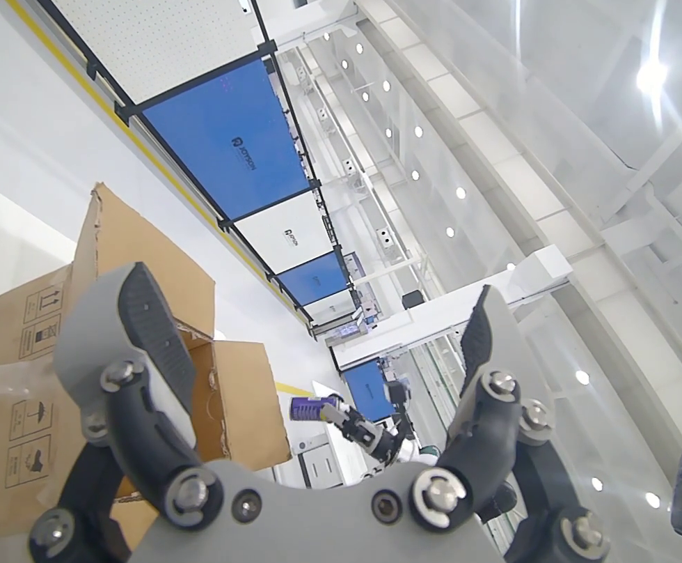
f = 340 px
- If I'm looking through this camera, how far away is the spot at pixel x=577, y=372? Reply in plain English.
- The camera is separated from the spot at pixel x=577, y=372 by 5.67 meters.
- How far into the scene is the spot at pixel x=643, y=329, counting from the camera? Reply in plain English.
- The range from the camera to the spot at pixel x=643, y=329 is 4.83 meters.
- Looking at this photo, is the spot at pixel x=11, y=37 farther from the camera than the spot at pixel x=0, y=332?
- yep
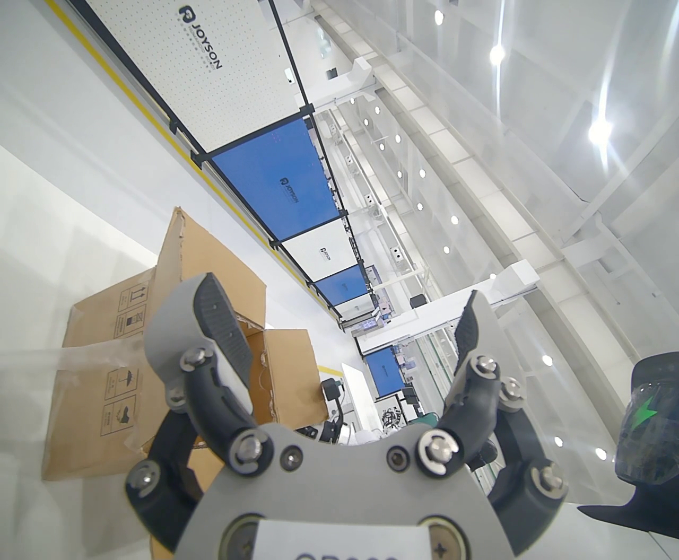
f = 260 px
- If I'm looking through this camera, how far away is the spot at pixel x=600, y=254? Reply in plain English.
- The camera is separated from the spot at pixel x=600, y=254 by 4.19 meters.
- How far into the scene is the spot at pixel x=565, y=197, counting from the camera? Reply in plain English.
- The range from the camera to the spot at pixel x=565, y=197 is 4.43 meters.
- Looking at this photo, is the spot at pixel x=269, y=3 farther from the camera than the spot at pixel x=443, y=102?
- nope
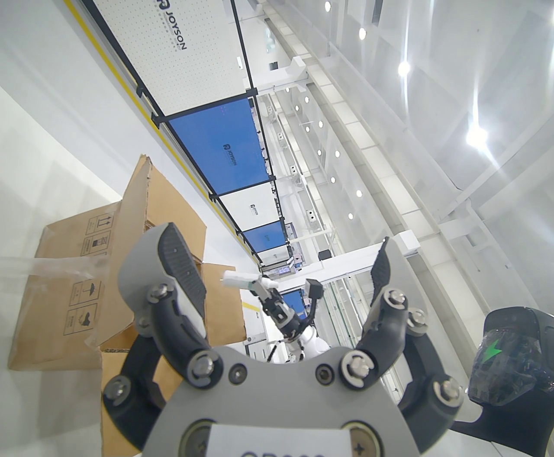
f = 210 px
- If I'm looking through this camera, how far away is the spot at pixel x=229, y=105? Reply in plain English.
- The camera is separated from the spot at pixel x=229, y=105 by 2.34 meters.
- How far into the scene is the spot at pixel x=186, y=130, counting from the camera? Reply in plain English.
- The range from the camera to the spot at pixel x=186, y=130 is 2.44 meters.
- Looking at this photo, is the spot at pixel x=174, y=149 farther from the camera than the spot at pixel x=129, y=123?
- yep
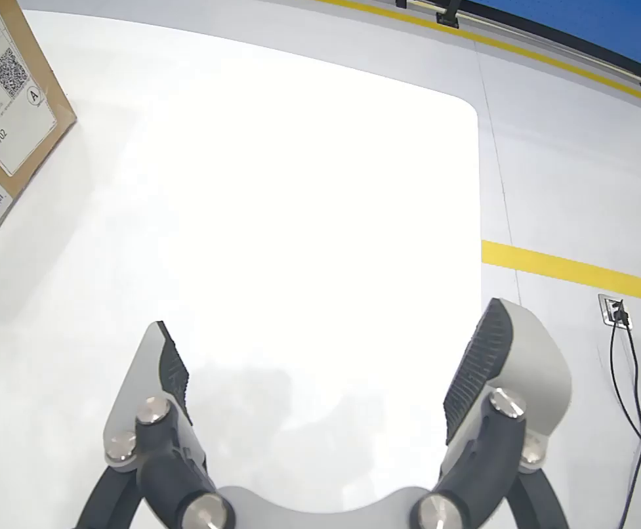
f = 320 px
- If I'm looking through this camera, how far away is the spot at pixel x=144, y=260? Reply in plain English.
- The camera is separated from the spot at pixel x=144, y=260 by 0.26 meters.
- How far into the scene is the spot at pixel x=248, y=79, counting from the camera? Reply in plain English.
- The range from the camera to the spot at pixel x=248, y=79 is 0.39 meters.
- Looking at this photo, is the spot at pixel x=489, y=95 farther from the camera than the spot at pixel x=387, y=358?
- yep
